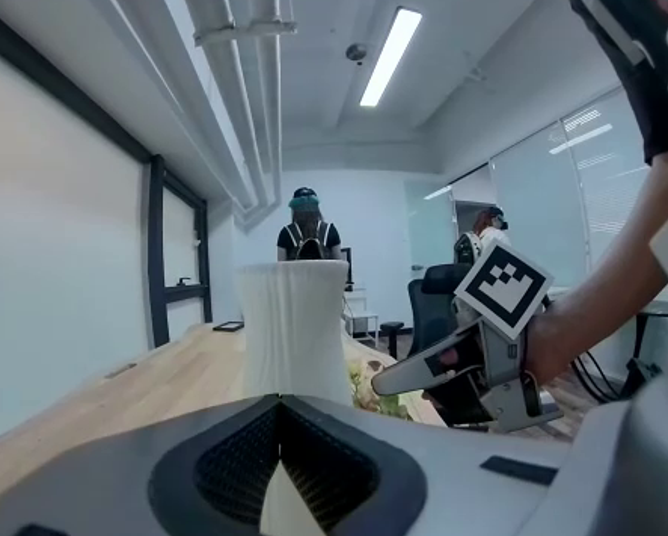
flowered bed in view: N
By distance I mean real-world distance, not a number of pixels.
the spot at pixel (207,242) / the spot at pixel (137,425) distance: 7 feet
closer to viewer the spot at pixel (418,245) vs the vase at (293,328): the vase at (293,328)
